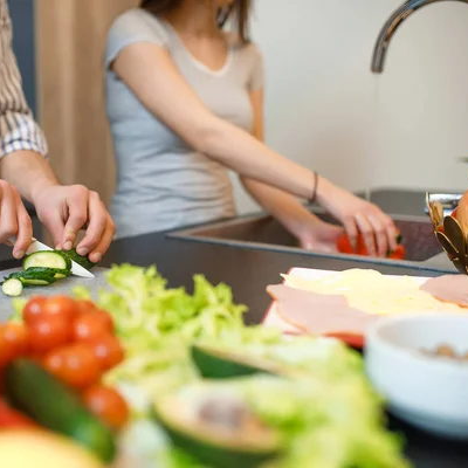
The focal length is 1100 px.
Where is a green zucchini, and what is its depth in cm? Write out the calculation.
Position in the image: (56, 407)
Edge pixels: (6, 367), (115, 453)
Size in pixels = sqrt((115 - 6)**2 + (453 - 367)**2) = 139 px
Real size ~ 11.4 cm
Distance = focal length * real size / size in pixels = 1100 * 11.4 / 139 = 90.2 cm
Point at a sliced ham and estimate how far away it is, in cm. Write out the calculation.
Position in the image: (319, 311)
Edge pixels: (267, 291), (366, 325)
Size in pixels = sqrt((366 - 267)**2 + (325 - 291)**2) = 105 px
Real size ~ 12.8 cm
Distance = focal length * real size / size in pixels = 1100 * 12.8 / 105 = 134.1 cm
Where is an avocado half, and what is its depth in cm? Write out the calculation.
Position in the image: (229, 364)
Edge pixels: (191, 357), (284, 371)
Size in pixels = sqrt((284 - 191)**2 + (371 - 357)**2) = 94 px
Real size ~ 8.6 cm
Distance = focal length * real size / size in pixels = 1100 * 8.6 / 94 = 100.6 cm
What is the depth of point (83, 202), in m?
1.904
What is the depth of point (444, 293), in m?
1.465
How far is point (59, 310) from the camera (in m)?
1.085
